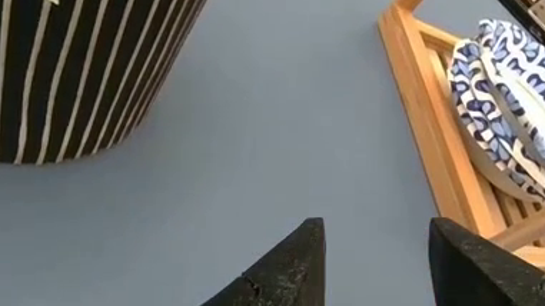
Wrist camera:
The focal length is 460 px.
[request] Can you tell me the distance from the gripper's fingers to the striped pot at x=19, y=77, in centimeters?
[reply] 13.3
